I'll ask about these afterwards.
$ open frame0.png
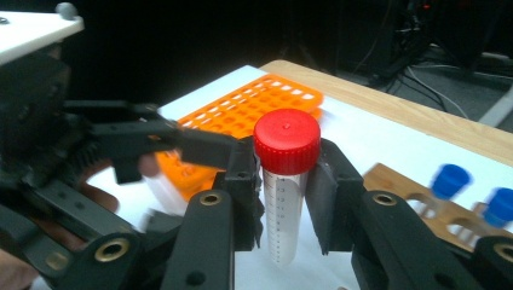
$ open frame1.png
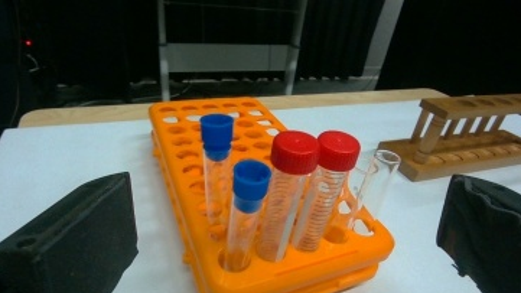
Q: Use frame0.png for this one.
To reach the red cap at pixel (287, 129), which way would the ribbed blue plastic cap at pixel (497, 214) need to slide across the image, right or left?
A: left
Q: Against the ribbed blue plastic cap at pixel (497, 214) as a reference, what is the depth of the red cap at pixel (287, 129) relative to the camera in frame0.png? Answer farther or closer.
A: closer
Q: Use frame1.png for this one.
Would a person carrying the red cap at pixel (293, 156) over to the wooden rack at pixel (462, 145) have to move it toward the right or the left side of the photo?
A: right
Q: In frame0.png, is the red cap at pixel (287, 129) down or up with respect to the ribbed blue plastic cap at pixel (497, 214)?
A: up
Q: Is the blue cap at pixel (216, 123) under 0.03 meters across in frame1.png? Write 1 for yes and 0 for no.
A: 1
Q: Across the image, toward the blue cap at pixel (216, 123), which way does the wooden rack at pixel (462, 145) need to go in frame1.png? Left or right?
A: left
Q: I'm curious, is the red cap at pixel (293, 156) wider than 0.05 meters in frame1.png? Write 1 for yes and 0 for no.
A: 0
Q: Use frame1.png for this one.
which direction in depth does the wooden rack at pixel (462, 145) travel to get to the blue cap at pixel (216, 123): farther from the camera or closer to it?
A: closer
